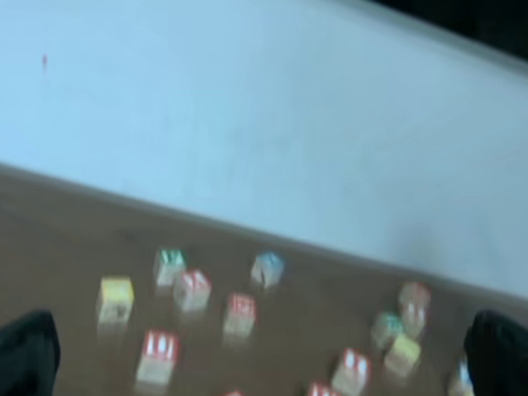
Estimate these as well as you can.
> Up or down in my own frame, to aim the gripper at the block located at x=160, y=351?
down
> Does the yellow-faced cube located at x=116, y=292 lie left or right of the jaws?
left
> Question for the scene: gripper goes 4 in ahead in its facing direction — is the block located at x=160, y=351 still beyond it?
yep
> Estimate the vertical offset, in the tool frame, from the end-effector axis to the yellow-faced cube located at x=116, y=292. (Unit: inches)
down by 9.1 in
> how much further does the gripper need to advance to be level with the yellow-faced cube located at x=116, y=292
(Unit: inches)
11.2 in
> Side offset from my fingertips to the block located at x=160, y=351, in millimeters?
left by 88 mm
